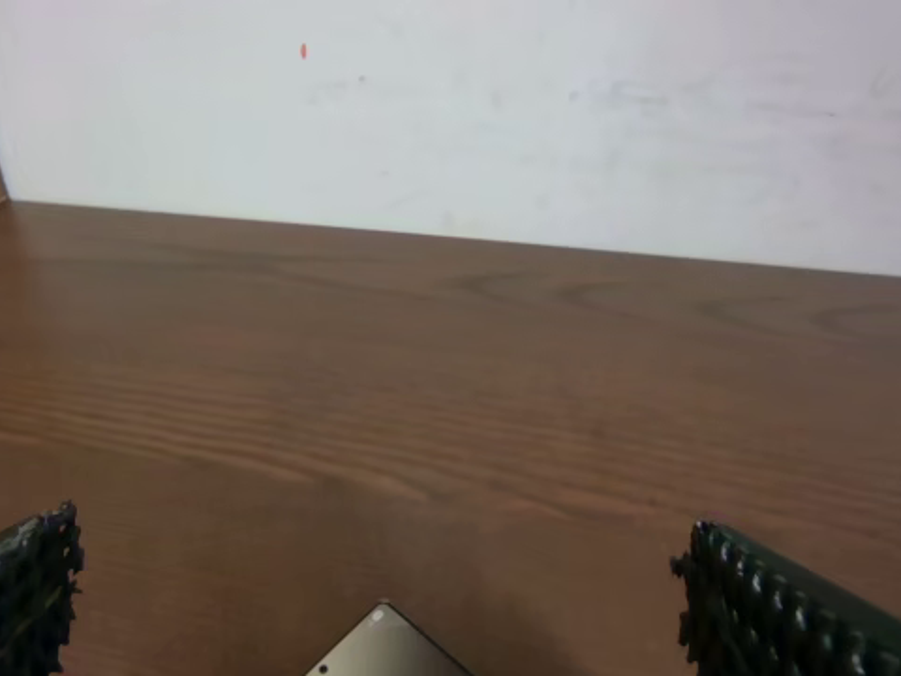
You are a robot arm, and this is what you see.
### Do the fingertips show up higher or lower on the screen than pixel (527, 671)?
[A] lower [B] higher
[B] higher

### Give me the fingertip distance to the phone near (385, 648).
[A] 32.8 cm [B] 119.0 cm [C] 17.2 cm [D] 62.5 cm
[C] 17.2 cm

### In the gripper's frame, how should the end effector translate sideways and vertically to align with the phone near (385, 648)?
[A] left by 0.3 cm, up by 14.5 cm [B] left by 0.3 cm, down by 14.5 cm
[B] left by 0.3 cm, down by 14.5 cm

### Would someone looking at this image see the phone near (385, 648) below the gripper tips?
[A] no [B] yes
[B] yes

